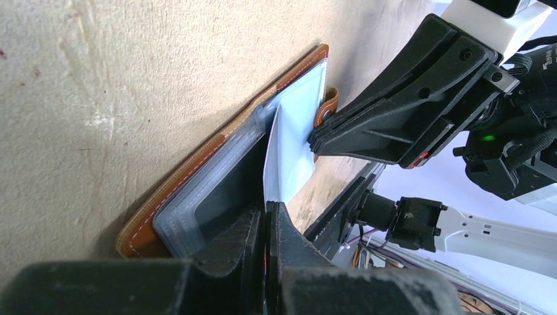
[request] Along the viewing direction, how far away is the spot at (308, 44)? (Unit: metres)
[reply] 0.169 metres
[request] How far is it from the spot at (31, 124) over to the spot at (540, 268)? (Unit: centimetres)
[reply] 54.5 centimetres
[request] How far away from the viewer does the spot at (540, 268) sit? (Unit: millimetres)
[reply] 384 millimetres
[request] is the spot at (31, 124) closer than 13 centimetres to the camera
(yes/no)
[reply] Yes
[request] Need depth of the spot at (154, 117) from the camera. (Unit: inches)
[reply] 3.7 inches
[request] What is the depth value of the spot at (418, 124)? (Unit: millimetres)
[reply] 214 millimetres
